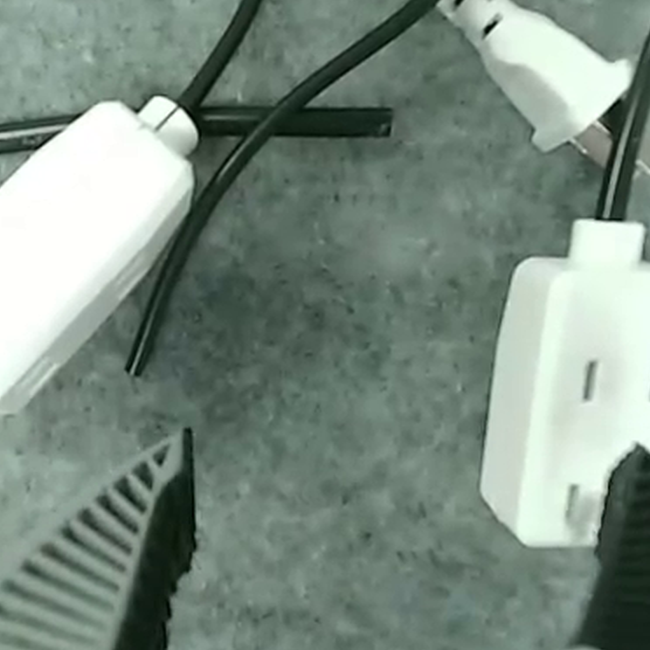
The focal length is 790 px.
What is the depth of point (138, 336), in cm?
14.2
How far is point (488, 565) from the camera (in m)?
0.155
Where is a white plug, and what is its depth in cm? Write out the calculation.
Location: (600, 341)
Opposite edges: (575, 546), (614, 223)
Size in pixels = √((614 - 575)² + (546 - 223)²) = 325 px
Physical size ≈ 5.5 cm
Depth = focal length · physical size / size in pixels = 790 · 5.5 / 325 = 13.4 cm
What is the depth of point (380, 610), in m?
0.153
